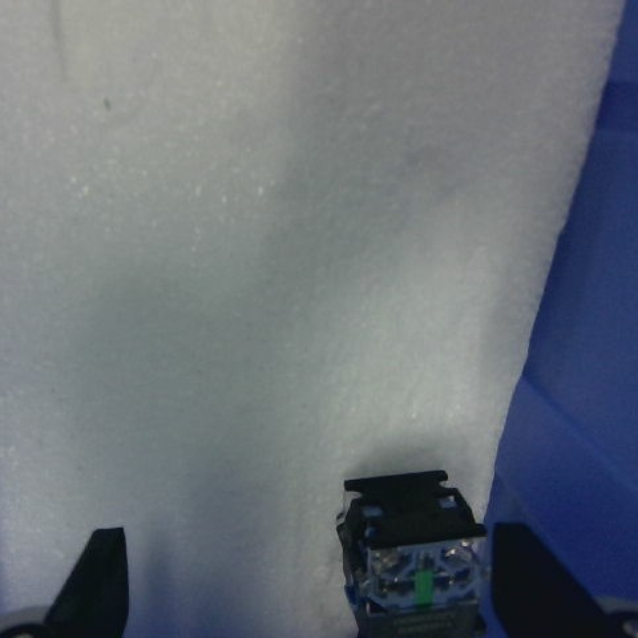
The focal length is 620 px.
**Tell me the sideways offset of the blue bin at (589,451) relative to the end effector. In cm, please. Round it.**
right: 9

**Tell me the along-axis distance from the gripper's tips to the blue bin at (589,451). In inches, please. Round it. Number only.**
1

